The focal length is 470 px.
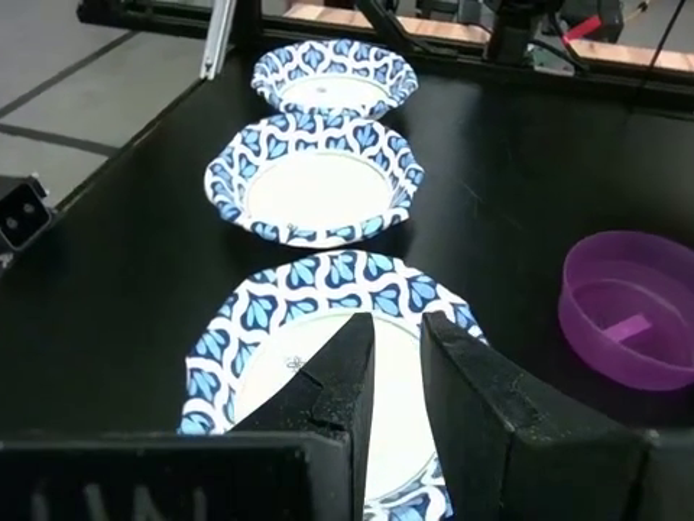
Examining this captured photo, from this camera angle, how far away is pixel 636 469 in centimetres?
3.8

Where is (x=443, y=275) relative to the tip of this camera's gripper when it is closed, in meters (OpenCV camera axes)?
(0.064, -0.007, 0.270)

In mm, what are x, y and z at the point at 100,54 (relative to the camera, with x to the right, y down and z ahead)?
(-1610, -1349, 3116)

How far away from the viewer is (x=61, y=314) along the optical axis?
35.3 cm

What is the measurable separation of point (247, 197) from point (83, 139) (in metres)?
2.383

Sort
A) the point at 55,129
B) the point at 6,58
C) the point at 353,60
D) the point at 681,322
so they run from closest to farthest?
the point at 681,322
the point at 353,60
the point at 55,129
the point at 6,58

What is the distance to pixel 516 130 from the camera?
0.534 metres

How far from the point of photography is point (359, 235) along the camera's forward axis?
1.156 ft

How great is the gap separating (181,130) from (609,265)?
1.480 feet

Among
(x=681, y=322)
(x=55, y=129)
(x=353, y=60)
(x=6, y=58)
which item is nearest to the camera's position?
(x=681, y=322)

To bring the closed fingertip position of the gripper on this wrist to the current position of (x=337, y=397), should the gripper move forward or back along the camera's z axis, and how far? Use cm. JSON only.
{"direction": "back", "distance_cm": 4.1}

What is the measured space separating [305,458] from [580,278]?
0.369 m

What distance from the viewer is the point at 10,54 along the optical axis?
3108 millimetres

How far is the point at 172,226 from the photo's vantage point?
0.421 m

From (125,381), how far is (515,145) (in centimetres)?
43.8

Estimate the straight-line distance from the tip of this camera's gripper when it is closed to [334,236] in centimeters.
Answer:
23.9

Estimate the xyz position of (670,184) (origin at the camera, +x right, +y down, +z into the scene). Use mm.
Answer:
(329, -77, 466)

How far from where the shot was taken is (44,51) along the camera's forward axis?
10.311 feet

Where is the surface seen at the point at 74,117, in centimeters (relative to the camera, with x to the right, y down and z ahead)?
(-145.3, -76.1, 254.7)

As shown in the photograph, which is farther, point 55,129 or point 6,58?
point 6,58

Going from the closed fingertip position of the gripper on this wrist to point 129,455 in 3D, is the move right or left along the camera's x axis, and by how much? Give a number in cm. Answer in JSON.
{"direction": "left", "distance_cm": 3.0}

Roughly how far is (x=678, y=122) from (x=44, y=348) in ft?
2.270

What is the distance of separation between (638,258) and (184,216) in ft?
1.252

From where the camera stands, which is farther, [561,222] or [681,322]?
[561,222]

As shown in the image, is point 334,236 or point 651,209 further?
point 651,209

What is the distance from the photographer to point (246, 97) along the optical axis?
58.7cm

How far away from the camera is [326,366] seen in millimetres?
77
